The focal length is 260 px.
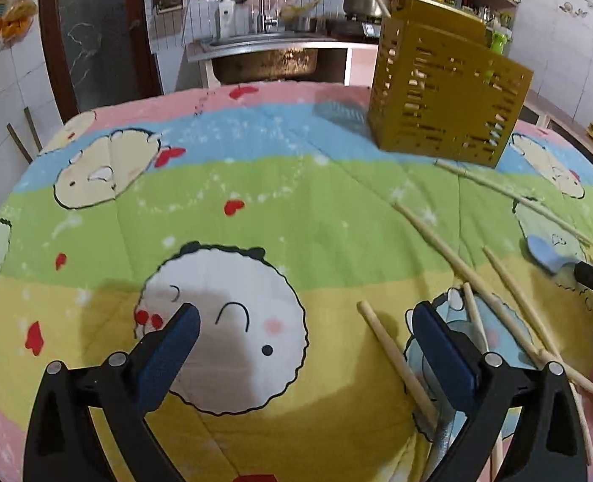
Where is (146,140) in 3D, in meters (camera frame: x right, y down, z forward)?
(-0.166, -0.108, 0.238)

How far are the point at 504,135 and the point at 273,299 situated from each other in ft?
0.92

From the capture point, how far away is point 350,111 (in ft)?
0.89

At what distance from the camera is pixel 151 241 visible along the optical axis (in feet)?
0.51

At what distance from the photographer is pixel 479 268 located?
0.14 m

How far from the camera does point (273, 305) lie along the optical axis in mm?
131

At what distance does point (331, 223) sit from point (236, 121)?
0.549ft

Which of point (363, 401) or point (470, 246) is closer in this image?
point (363, 401)

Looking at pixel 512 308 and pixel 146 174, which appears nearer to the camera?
pixel 512 308

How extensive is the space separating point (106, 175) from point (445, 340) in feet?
0.94

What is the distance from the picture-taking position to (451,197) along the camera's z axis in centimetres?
18.4

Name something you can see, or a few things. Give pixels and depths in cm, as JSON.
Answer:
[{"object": "metal spoon", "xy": [442, 433], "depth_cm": 8.4}, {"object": "chopstick", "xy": [394, 357], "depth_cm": 11.2}, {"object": "sink", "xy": [263, 61], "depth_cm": 81.1}, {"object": "cartoon-print quilt", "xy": [241, 183], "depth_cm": 18.8}, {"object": "gold slotted utensil holder", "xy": [449, 103], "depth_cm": 18.3}]

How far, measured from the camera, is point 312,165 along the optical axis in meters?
0.20

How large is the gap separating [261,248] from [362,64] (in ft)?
3.66

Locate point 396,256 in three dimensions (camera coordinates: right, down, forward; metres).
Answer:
(0.060, 0.009, 0.150)

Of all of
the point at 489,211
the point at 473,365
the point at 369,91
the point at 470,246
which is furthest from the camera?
the point at 369,91

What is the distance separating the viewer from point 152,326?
0.391 feet

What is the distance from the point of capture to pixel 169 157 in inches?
8.38
